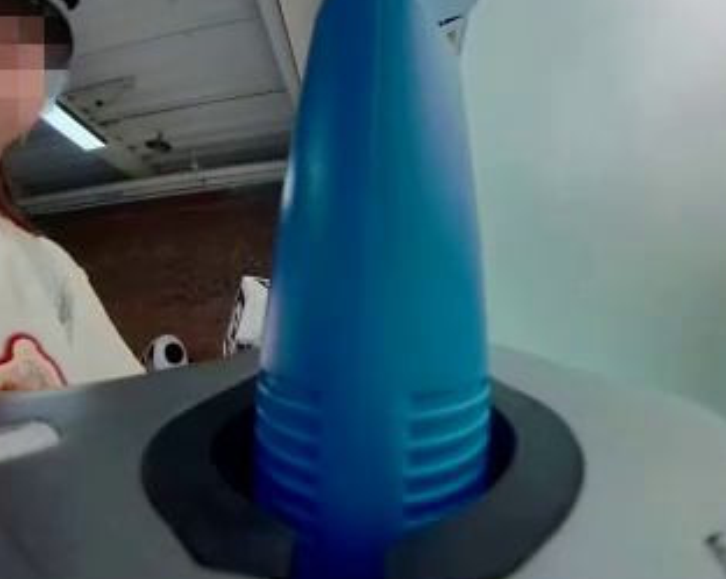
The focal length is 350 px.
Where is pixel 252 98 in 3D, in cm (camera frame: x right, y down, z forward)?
(-89.5, -142.2, 238.2)

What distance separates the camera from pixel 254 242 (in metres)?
3.262

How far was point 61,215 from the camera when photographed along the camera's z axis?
10.504 ft

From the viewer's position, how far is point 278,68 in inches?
81.15

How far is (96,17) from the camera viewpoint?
1300 millimetres

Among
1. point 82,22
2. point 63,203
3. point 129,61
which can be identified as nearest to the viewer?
point 82,22

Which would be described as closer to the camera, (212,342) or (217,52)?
(217,52)

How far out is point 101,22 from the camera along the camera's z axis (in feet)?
4.404

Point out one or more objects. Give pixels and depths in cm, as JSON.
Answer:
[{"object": "handle", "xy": [385, 198], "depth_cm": 5.7}]

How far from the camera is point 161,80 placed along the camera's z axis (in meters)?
1.978

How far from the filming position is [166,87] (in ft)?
6.753

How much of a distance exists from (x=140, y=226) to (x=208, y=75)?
1891 millimetres

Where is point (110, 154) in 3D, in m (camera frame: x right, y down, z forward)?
(-2.320, -1.035, 2.656)

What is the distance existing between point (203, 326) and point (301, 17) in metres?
2.740

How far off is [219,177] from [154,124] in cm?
74.8

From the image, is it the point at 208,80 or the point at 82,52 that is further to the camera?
the point at 208,80

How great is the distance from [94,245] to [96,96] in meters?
1.722

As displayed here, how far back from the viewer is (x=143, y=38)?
1.547 metres
